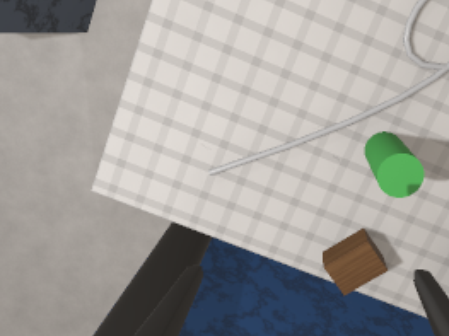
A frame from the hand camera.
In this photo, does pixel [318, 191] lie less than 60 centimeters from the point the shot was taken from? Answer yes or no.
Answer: yes
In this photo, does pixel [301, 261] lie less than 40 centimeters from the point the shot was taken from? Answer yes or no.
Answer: yes
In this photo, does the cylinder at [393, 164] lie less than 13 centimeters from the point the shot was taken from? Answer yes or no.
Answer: no
